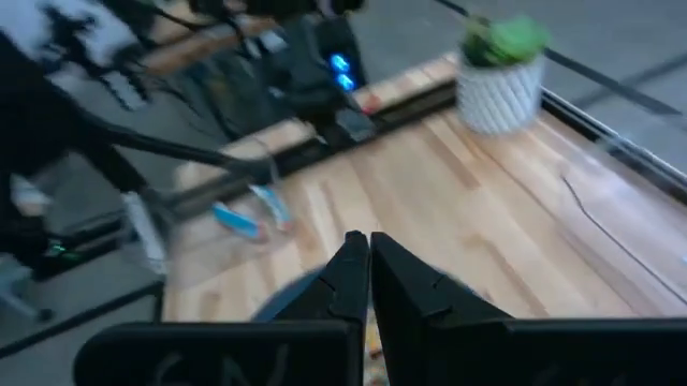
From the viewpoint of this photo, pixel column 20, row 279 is 196.2 centimeters away.
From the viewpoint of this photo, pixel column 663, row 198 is 44.4 centimeters away.
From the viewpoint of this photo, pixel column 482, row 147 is 59.6 centimeters away.
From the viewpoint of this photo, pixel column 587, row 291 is 39.8 centimeters away.
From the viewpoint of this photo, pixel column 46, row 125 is 50.0 centimeters away.
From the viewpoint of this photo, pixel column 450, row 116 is 67.5 centimeters away.
